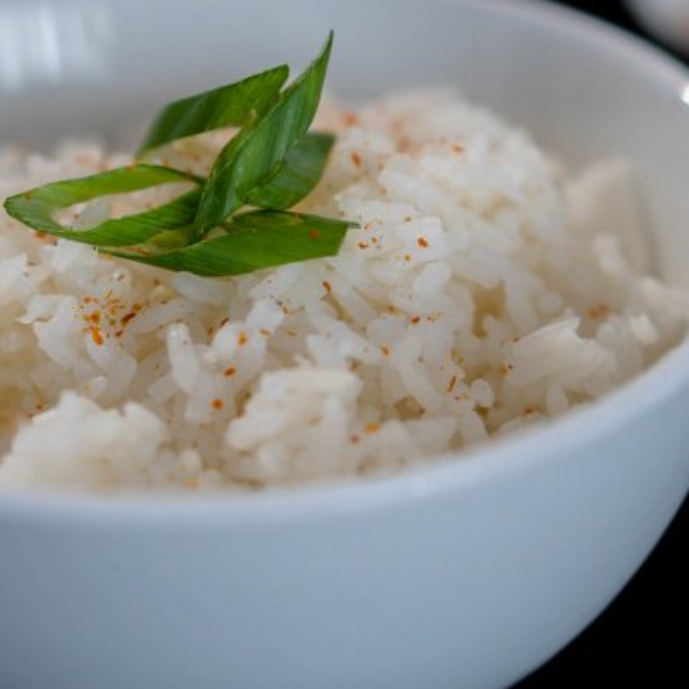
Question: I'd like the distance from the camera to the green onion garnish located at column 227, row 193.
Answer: Around 24.1 cm.

